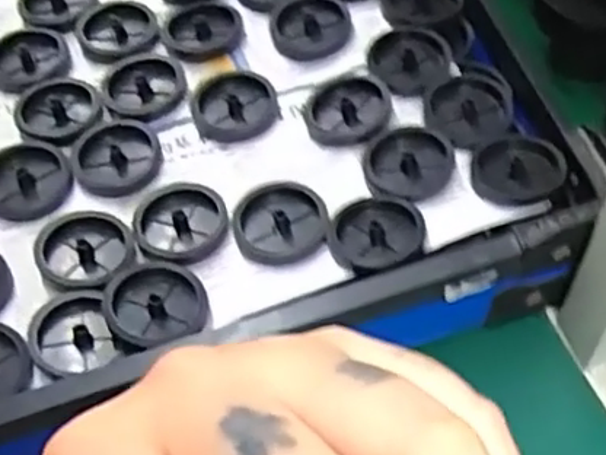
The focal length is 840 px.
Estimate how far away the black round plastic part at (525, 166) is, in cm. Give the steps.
Edge pixels: (470, 170), (567, 170)
Real size ≈ 5.6 cm
Size in pixels = 567 - 470 = 97 px
Distance = focal length × real size / size in pixels = 840 × 5.6 / 97 = 48.5 cm
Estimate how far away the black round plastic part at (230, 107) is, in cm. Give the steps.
Edge pixels: (191, 108), (279, 108)
Real size ≈ 5.7 cm
Size in pixels = 279 - 191 = 88 px
Distance = focal length × real size / size in pixels = 840 × 5.7 / 88 = 54.4 cm
